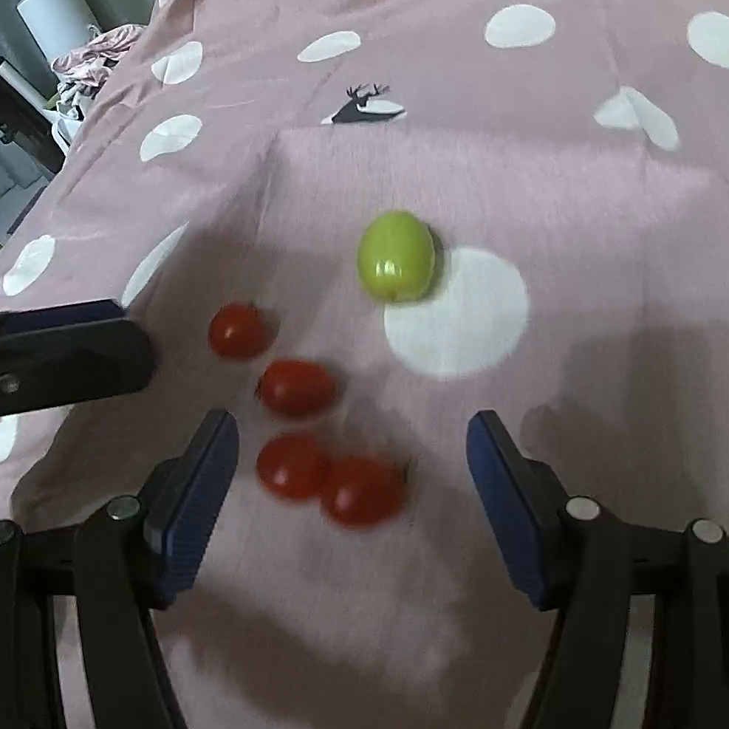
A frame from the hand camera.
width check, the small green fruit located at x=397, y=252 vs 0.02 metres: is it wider yes
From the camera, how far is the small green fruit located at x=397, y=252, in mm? Depth: 202 millimetres.
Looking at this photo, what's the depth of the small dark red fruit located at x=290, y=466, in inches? It's roughly 6.4 inches from the lens.
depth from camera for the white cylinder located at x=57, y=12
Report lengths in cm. Maybe 73.8 centimetres.
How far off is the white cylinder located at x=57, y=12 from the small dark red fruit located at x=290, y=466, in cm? 117.8 centimetres or so.
